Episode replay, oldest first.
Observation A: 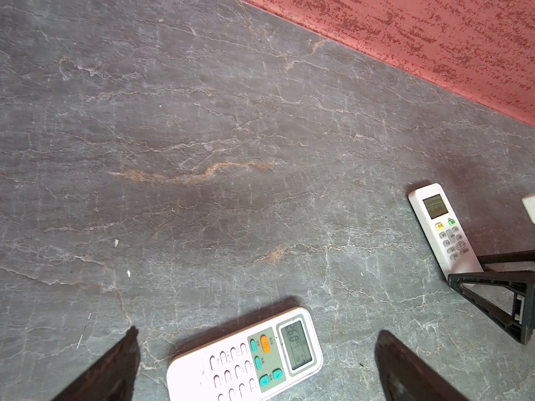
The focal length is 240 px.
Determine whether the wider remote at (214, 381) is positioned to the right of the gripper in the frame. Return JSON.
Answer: {"estimate": false}
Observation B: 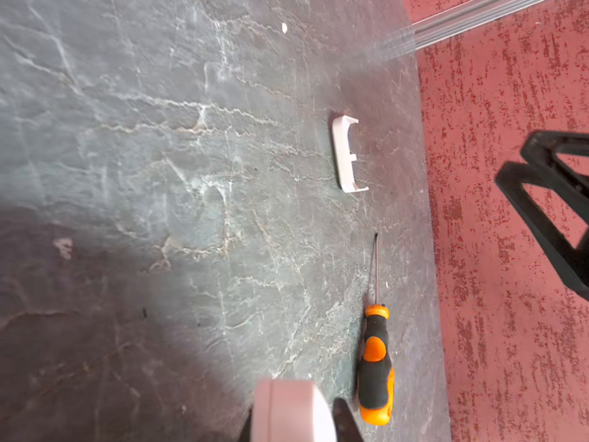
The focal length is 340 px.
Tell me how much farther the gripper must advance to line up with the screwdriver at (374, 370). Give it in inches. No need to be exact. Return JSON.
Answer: {"estimate_in": 4}
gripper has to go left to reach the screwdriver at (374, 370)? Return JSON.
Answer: {"estimate": false}
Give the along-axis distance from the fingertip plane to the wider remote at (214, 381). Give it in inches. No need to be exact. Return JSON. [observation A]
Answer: {"estimate_in": 2}
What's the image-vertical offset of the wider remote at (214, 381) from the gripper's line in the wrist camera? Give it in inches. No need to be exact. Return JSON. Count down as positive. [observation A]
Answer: {"down_in": 5}
